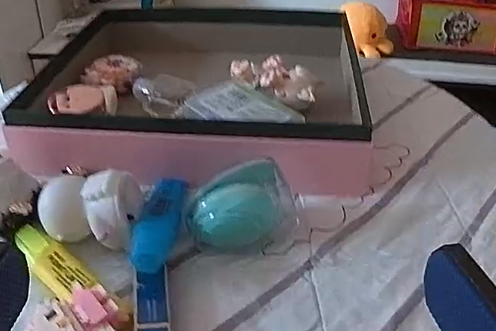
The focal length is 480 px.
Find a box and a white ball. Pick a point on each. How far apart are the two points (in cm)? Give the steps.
Box: pixel (323, 154), depth: about 31.7 cm
White ball: pixel (62, 213), depth: about 28.2 cm
Gap in the image plane: about 17.3 cm
Depth gap = 31.7 - 28.2 = 3.5 cm
Total distance = sqrt(gap in the image plane^2 + depth gap^2) = sqrt(17.3^2 + 3.5^2) = 17.7 cm
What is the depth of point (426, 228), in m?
0.29
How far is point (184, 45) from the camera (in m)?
0.54
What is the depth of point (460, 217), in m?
0.30
